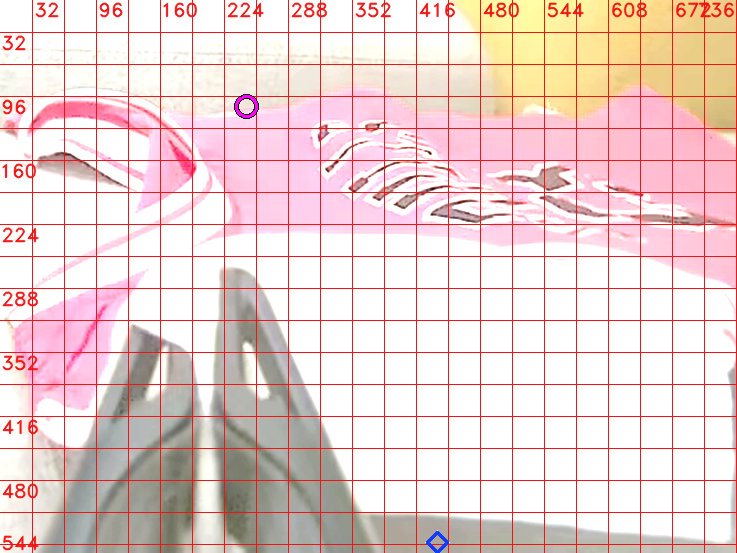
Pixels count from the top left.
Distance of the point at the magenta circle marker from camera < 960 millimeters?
yes
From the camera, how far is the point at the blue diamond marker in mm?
That's 223 millimeters.
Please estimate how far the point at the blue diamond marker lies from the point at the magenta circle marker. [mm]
Somewhere around 365 millimeters.
